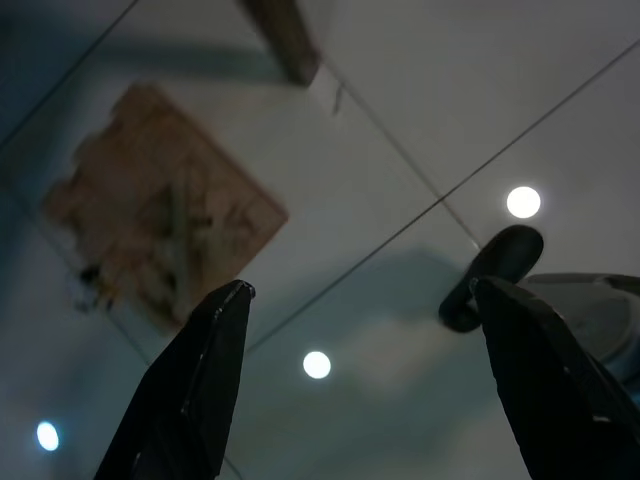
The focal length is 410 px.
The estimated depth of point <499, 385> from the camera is 97 mm.
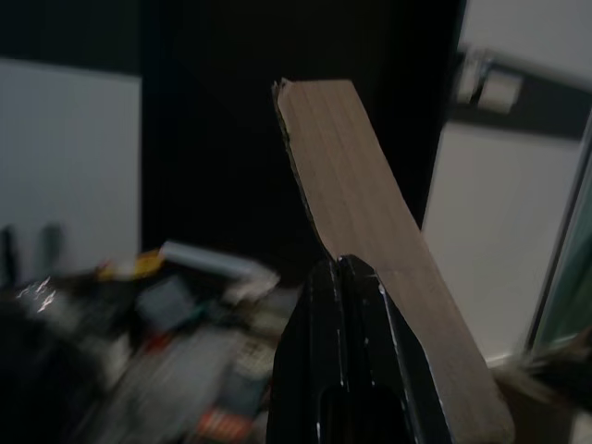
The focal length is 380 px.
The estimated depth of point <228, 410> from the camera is 324 mm.
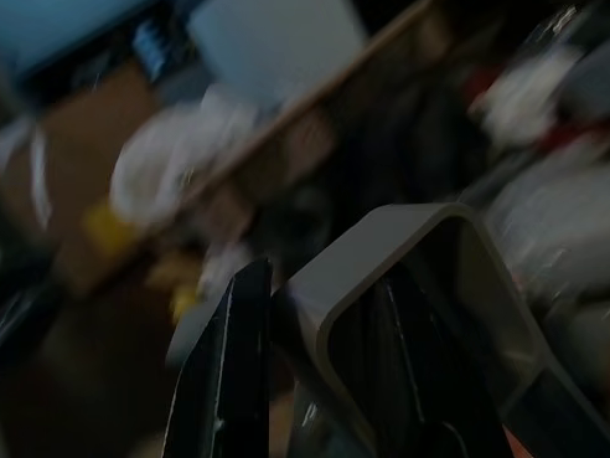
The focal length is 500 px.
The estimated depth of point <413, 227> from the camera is 97 mm.
